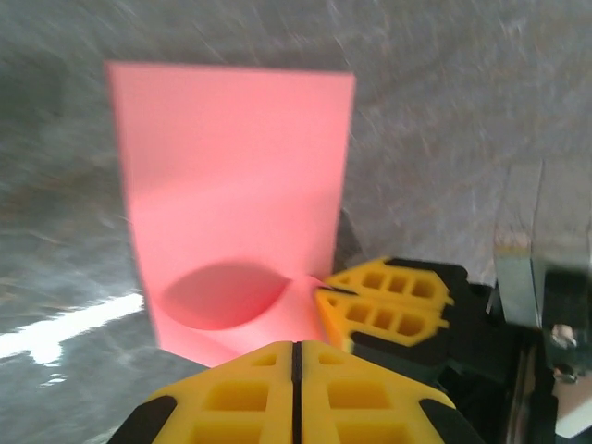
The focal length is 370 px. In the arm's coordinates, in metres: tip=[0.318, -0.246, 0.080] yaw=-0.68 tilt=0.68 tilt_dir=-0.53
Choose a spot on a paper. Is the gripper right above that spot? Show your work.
Paper: pixel (233, 153)
Spot straight below the gripper: (189, 266)
Error right in the picture ≈ 0.024 m
Error up in the picture ≈ 0.042 m
Picture right, in the arm's axes = (cos(yaw), sin(yaw)) = (cos(-0.68), sin(-0.68)) = (0.778, -0.629)
Picture up, in the arm's axes = (-sin(yaw), cos(yaw)) = (0.629, 0.778)
Move = error right · picture right + error up · picture up = 0.024 · (0.778, -0.629) + 0.042 · (0.629, 0.778) = (0.045, 0.018) m
New position = tip + move = (0.318, -0.246) + (0.045, 0.018) = (0.363, -0.228) m
Length of the move = √(0.045² + 0.018²) = 0.048 m
Lined up (within 0.02 m)? 0.048 ≥ 0.02, so no
